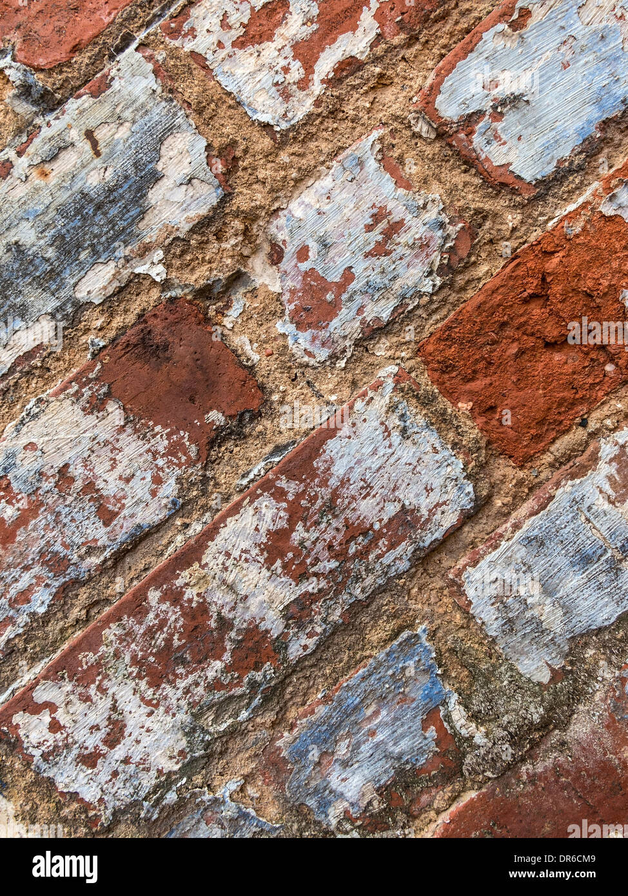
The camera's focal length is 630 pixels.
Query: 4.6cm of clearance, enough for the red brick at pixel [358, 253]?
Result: Nope
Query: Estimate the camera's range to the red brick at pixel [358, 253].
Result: 28cm
